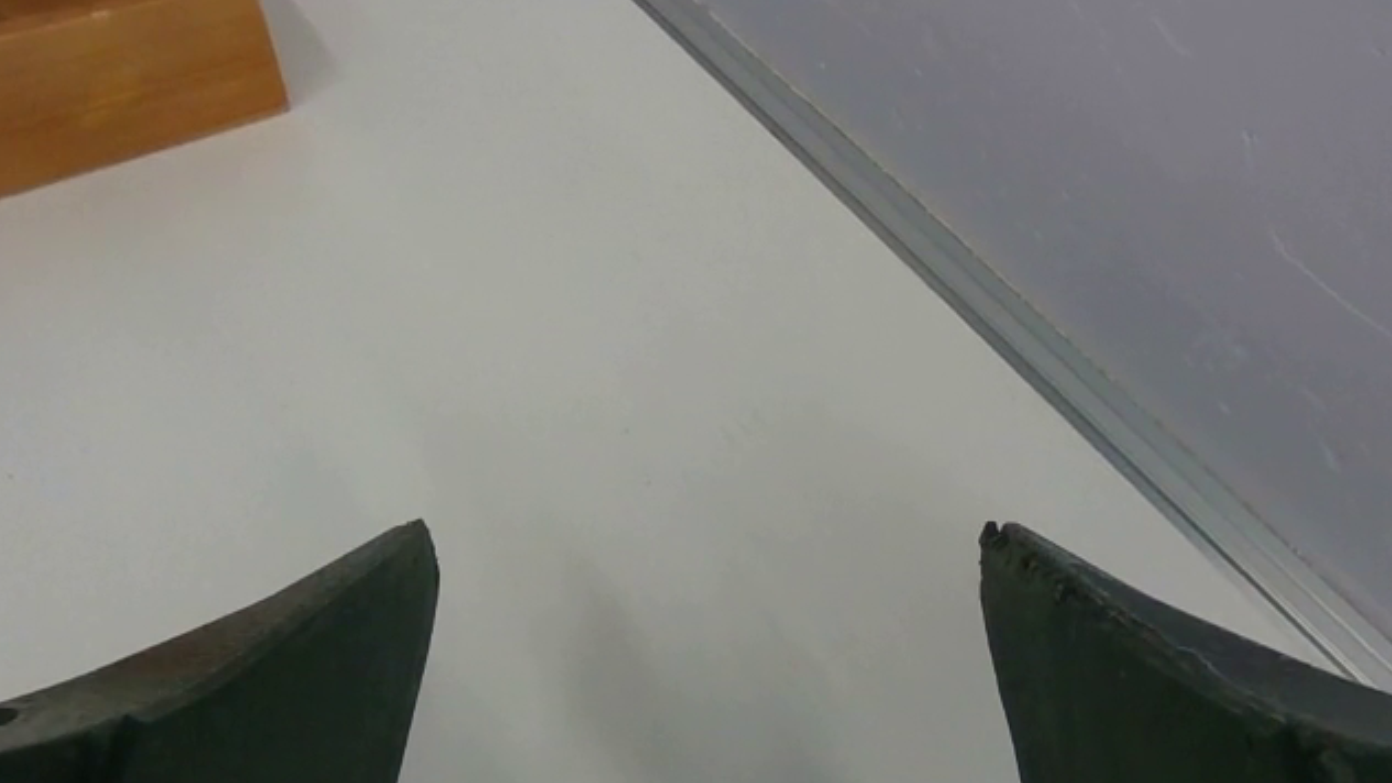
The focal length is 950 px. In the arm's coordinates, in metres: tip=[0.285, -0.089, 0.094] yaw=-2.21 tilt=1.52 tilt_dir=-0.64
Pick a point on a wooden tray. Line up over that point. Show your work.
Wooden tray: pixel (31, 36)
Going straight down, the gripper lands at: (673, 724)
Offset right in the image ≈ -0.187 m
Offset up in the image ≈ 0.168 m
Image right, in the arm's axes = (cos(yaw), sin(yaw)) = (cos(-2.21), sin(-2.21)) = (-0.597, -0.803)
Image up, in the arm's axes = (-sin(yaw), cos(yaw)) = (0.803, -0.597)
Move = offset right × image right + offset up × image up = -0.187 × (-0.597, -0.803) + 0.168 × (0.803, -0.597) = (0.247, 0.050) m
New position = tip + move = (0.285, -0.089) + (0.247, 0.050) = (0.532, -0.039) m
Length of the move = √(0.247² + 0.050²) = 0.252 m
Lined up before the move (within 0.02 m)? 0.252 ≥ 0.02, so no
